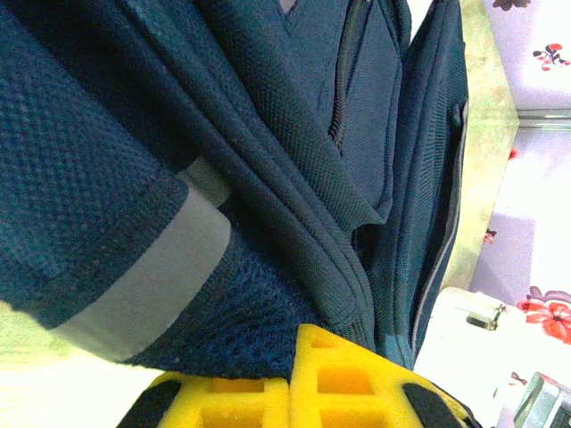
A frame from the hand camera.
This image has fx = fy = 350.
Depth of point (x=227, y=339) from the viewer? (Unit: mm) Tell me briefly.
64 millimetres.
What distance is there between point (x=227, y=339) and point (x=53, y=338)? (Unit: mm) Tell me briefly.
Best guess: 150 millimetres.
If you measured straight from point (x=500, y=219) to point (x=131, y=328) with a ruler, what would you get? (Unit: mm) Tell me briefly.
I get 788 millimetres.
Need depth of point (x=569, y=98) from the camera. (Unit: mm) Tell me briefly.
Around 611 millimetres.
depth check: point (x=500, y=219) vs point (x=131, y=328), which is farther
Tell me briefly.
Point (x=500, y=219) is the more distant one.
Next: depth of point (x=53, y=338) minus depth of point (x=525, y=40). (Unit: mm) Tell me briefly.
Just about -344 millimetres.
